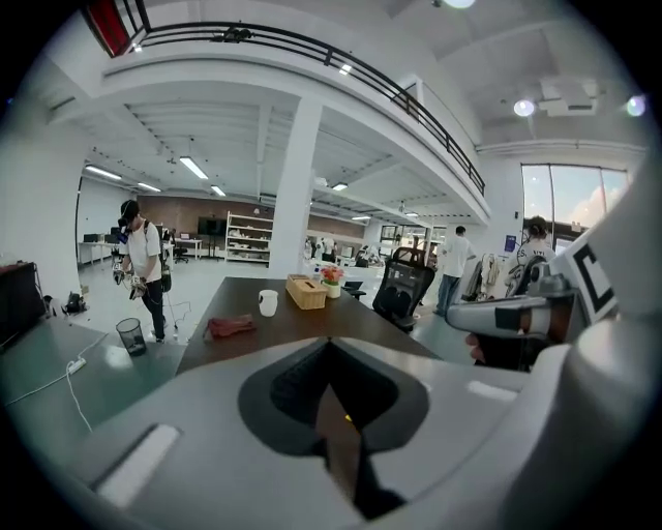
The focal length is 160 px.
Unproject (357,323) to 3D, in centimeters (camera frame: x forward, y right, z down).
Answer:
(63.7, 12.9, 25.0)

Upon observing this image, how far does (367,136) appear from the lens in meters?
1.34

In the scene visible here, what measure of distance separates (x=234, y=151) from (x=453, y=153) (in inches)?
165.20

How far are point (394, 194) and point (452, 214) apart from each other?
7.645ft

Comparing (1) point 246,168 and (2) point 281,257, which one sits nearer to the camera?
(2) point 281,257

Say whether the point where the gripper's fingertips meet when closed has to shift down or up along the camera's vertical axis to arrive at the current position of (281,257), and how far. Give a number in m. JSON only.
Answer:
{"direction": "up", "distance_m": 0.115}

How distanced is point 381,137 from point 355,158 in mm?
1064

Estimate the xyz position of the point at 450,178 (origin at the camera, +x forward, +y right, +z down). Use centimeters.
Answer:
(189.6, 194.9, -137.7)

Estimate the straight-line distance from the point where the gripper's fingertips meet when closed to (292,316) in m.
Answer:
0.56

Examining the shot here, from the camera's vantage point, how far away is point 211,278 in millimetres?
3258

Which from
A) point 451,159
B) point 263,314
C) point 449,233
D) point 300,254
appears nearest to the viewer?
point 263,314

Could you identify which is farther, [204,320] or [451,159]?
[451,159]

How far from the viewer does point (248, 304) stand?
64.1cm

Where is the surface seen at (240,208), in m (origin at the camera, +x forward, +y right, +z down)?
(4.624, -2.888, -1.891)

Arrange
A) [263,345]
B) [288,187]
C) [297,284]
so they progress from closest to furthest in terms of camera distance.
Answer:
[263,345], [297,284], [288,187]

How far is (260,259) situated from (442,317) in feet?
18.20

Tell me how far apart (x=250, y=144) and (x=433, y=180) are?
295.0 cm

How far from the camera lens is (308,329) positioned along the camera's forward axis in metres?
0.55

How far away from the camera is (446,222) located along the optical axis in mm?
4302

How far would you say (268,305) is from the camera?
556mm

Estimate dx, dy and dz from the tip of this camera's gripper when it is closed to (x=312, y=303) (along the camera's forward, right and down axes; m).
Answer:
(0.590, -0.074, 0.124)

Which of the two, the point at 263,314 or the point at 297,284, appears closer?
the point at 263,314

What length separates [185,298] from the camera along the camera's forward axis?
7.134 feet

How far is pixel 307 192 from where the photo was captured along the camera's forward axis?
1.15 m

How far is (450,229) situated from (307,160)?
5.20m

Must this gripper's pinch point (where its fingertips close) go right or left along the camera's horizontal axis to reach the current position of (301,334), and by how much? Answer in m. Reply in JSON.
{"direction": "left", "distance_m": 0.097}

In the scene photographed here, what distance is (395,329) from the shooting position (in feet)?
2.03
